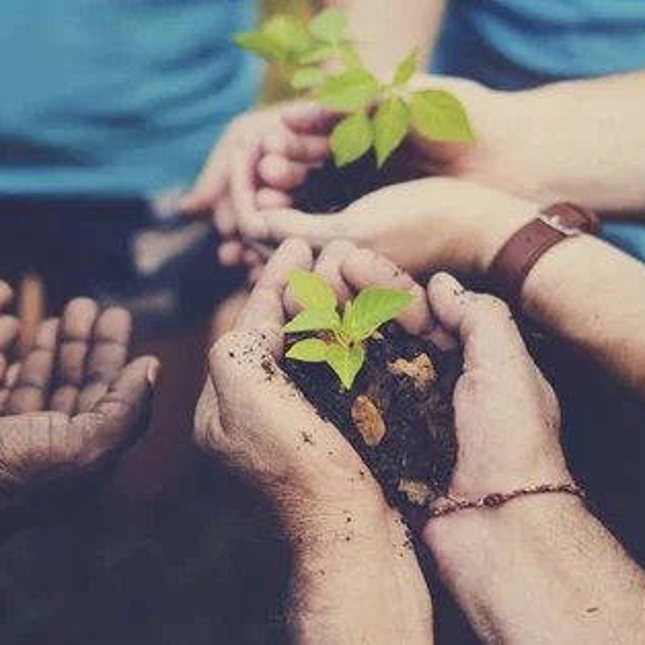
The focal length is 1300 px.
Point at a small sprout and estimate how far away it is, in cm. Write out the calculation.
Location: (356, 89)
Edges: (239, 33), (471, 142)
Span in pixels = sqrt((471 - 239)^2 + (142 - 33)^2) = 256 px
True span: about 13.2 cm
Depth = focal length * true span / span in pixels = 1300 * 13.2 / 256 = 67.0 cm
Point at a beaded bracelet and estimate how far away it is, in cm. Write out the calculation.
Location: (500, 500)
Edges: (428, 510), (584, 491)
Span in pixels = sqrt((584 - 428)^2 + (510 - 491)^2) = 157 px
True span: about 7.0 cm
Depth = focal length * true span / span in pixels = 1300 * 7.0 / 157 = 58.0 cm
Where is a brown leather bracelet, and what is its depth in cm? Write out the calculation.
Location: (537, 245)
Edges: (491, 288), (582, 206)
Span in pixels = sqrt((582 - 491)^2 + (288 - 206)^2) = 122 px
True span: about 6.2 cm
Depth = focal length * true span / span in pixels = 1300 * 6.2 / 122 = 66.1 cm
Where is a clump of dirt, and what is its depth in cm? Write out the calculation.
Location: (393, 413)
Edges: (309, 335), (440, 494)
Span in pixels = sqrt((440 - 309)^2 + (494 - 335)^2) = 206 px
True span: about 9.2 cm
Depth = focal length * true span / span in pixels = 1300 * 9.2 / 206 = 58.1 cm
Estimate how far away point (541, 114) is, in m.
0.735
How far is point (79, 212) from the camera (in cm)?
76.7
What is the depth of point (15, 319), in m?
0.698
